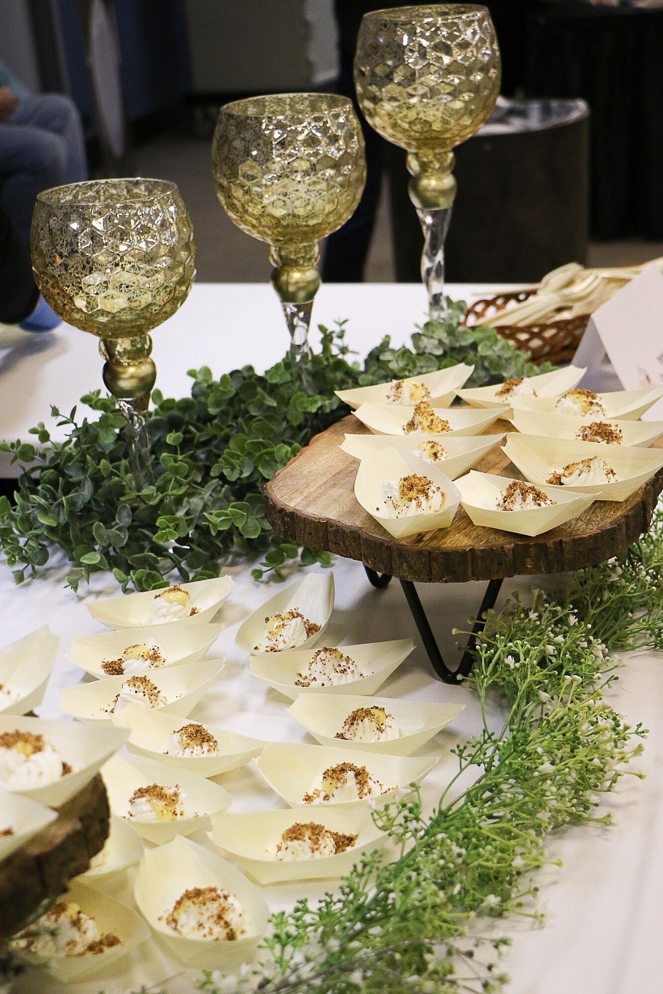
The estimated width of the gold mercury glass goblet near (117, 280) is 11.4 centimetres.
The real width of the black metal stand leg near (432, 637) is roughly 4.5 centimetres.
In the real world, the longest dimension of the paper boat tray near (317, 758) is about 11.3 centimetres.
